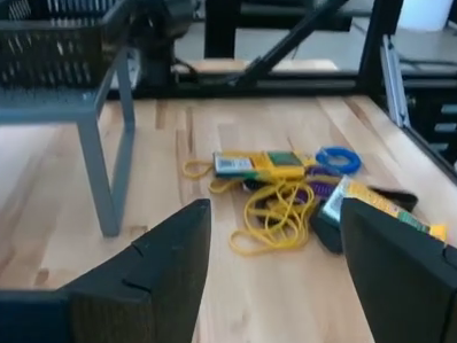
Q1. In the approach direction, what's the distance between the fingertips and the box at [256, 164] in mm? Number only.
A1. 284

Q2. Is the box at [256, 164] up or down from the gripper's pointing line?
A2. down

